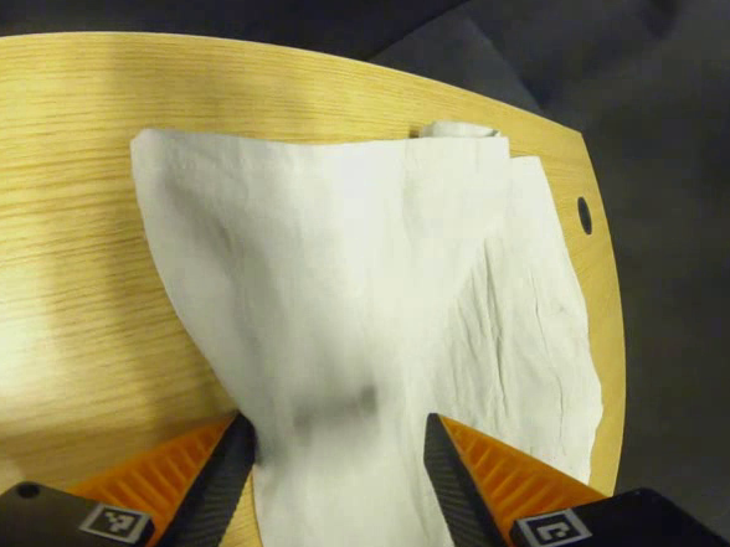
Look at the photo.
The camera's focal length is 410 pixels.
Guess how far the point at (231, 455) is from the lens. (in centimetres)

I'd estimate 11.4 centimetres.

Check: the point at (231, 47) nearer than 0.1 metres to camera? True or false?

False.

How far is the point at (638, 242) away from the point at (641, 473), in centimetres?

60.8 centimetres

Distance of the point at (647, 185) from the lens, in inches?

Somewhere near 21.6 inches.

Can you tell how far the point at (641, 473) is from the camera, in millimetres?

640 millimetres, roughly.

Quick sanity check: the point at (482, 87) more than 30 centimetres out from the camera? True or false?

True.

